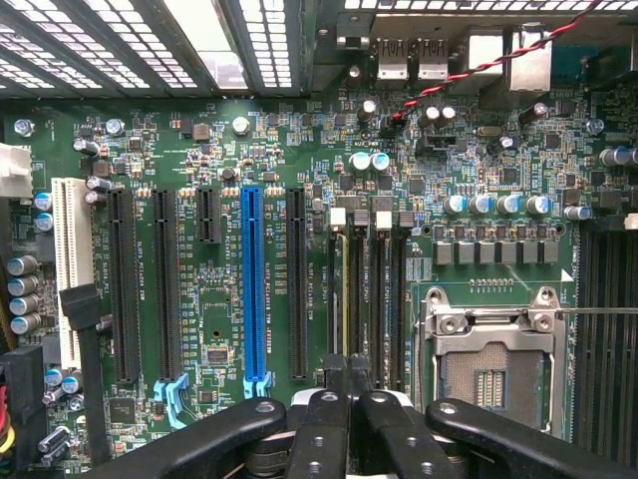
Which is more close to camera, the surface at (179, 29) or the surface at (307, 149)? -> The surface at (179, 29).
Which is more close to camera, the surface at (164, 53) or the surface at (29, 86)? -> The surface at (164, 53).
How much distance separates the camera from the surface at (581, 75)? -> It's roughly 19 centimetres from the lens.
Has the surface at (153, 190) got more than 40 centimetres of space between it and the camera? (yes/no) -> no
